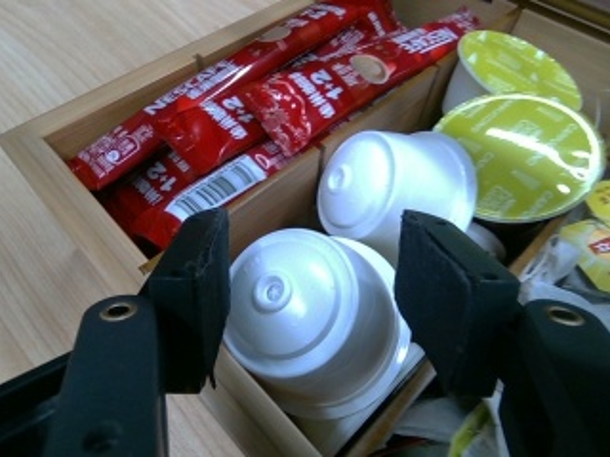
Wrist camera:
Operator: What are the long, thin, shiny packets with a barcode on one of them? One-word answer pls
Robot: Sachets
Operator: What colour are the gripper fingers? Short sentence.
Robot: The gripper fingers are black.
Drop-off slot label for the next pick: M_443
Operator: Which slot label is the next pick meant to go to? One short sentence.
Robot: The next pick goes to slot M_443.
Operator: What's the depth to pixel (315, 391), in centimeters?
Robot: 10.3 centimetres
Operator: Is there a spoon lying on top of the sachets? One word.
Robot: No
